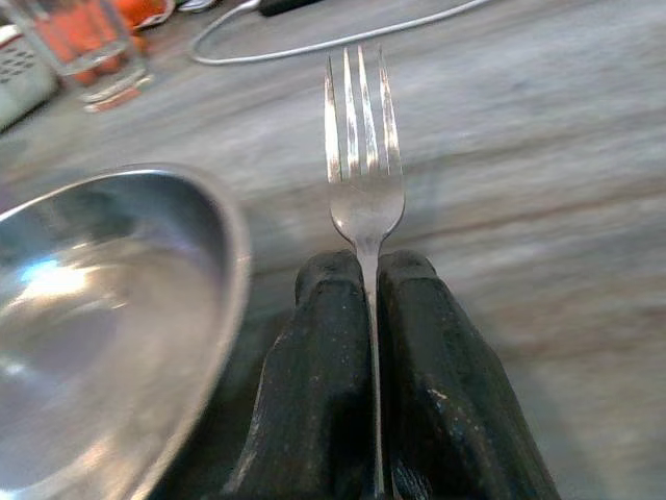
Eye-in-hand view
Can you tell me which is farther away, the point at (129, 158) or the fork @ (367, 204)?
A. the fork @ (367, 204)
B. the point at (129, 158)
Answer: B.
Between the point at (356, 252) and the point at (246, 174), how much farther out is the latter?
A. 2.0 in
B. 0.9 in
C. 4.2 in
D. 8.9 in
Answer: A.
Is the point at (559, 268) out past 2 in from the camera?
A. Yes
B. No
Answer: A.
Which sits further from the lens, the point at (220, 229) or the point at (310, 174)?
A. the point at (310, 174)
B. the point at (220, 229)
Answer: A.
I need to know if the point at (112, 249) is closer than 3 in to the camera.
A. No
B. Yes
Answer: A.
